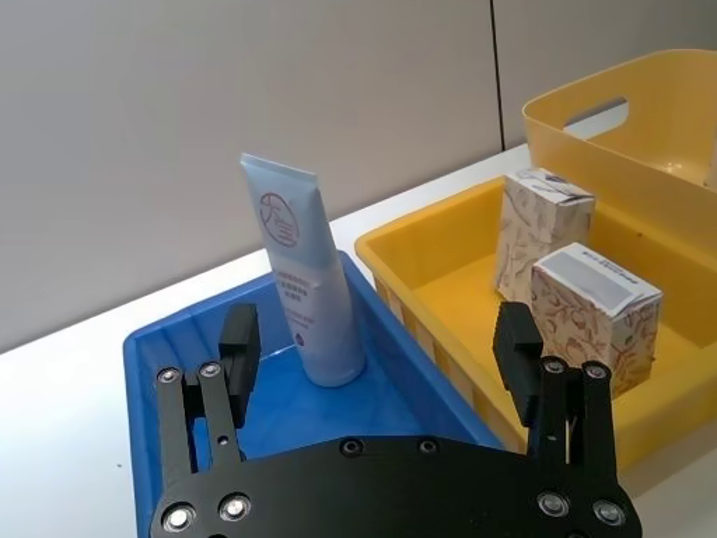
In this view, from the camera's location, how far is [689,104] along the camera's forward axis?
49.4 centimetres

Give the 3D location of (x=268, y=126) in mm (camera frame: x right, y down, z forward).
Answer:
(-85, -134, 515)

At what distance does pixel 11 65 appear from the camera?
0.399m

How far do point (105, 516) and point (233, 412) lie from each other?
0.284 meters

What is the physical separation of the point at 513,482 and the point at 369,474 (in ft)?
0.099

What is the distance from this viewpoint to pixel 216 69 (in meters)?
0.466

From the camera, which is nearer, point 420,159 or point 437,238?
point 437,238

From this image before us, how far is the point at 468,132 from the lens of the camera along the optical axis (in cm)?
63.4

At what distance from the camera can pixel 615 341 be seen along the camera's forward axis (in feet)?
0.926

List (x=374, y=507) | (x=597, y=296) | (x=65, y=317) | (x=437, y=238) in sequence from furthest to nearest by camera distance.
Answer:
(x=65, y=317)
(x=437, y=238)
(x=597, y=296)
(x=374, y=507)

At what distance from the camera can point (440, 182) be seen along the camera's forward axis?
2.048ft

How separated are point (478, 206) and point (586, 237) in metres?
0.107

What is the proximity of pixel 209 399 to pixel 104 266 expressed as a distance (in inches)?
16.61

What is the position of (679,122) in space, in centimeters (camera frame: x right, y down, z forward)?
(30.2, -13.8, 51.0)

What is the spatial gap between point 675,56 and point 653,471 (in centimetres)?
36.9

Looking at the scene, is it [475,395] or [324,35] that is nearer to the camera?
[475,395]

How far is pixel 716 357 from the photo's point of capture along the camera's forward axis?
279 millimetres

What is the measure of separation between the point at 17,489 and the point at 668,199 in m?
0.485

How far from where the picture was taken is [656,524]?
0.288 m

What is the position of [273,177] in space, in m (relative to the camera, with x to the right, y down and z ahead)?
(-0.047, -0.051, 0.307)

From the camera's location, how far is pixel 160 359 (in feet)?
1.359

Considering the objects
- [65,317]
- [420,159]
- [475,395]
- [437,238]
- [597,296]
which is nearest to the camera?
[597,296]
